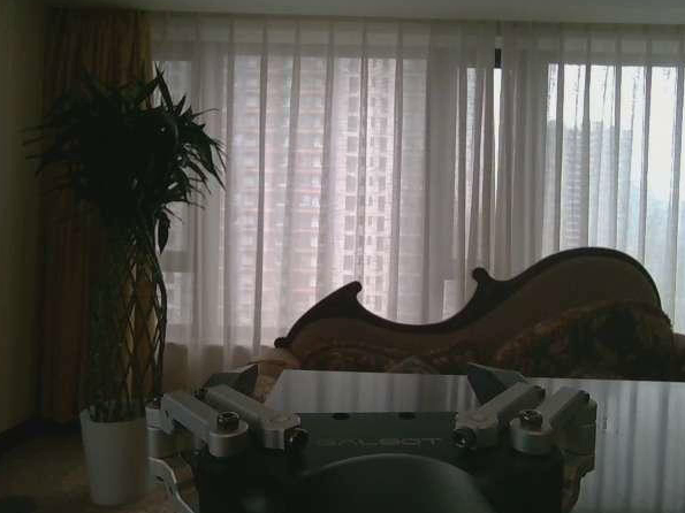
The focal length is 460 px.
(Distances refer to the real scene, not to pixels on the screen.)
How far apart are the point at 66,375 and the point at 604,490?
2636mm

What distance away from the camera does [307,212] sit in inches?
100.75

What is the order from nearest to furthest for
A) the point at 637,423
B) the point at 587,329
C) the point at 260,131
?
the point at 637,423
the point at 587,329
the point at 260,131

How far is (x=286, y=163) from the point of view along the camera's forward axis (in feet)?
8.41

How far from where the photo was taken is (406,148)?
101.25 inches

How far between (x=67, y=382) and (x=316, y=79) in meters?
2.12

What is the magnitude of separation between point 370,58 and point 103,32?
1434 mm

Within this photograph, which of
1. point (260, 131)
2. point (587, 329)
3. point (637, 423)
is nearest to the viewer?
point (637, 423)

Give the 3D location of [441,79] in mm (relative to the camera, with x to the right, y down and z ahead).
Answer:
(557, -995, 2581)

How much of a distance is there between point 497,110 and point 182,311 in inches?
83.77

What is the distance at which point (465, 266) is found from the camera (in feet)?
8.39

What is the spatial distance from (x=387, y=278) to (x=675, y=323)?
1.64 m

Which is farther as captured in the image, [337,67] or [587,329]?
[337,67]

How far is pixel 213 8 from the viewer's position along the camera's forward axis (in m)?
2.42

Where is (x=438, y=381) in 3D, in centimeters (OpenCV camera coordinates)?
(14.6, 19.2, 69.1)

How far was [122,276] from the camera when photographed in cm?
188.3

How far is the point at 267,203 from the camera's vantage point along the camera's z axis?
2.56 meters

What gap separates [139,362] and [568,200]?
2588 millimetres

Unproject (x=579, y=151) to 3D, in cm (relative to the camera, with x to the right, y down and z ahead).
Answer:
(135.0, -60.0, 259.7)

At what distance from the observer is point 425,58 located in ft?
8.45

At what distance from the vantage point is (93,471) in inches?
68.65

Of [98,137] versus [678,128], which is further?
[678,128]
